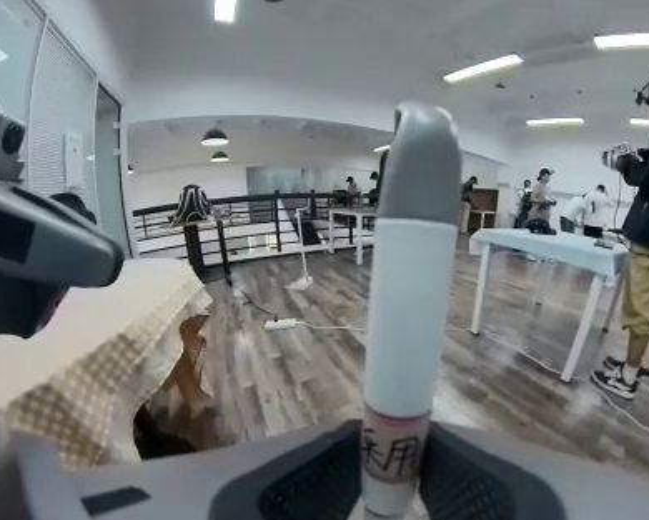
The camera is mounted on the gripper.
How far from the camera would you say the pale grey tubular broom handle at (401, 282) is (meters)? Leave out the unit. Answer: 0.074
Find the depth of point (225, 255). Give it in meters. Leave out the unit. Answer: 3.389
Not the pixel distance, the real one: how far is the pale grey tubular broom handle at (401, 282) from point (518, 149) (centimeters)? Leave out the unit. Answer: 728.9
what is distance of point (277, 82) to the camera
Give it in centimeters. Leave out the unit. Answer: 350.6
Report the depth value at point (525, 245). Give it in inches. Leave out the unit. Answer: 43.8
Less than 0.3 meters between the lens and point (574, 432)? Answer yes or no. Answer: no
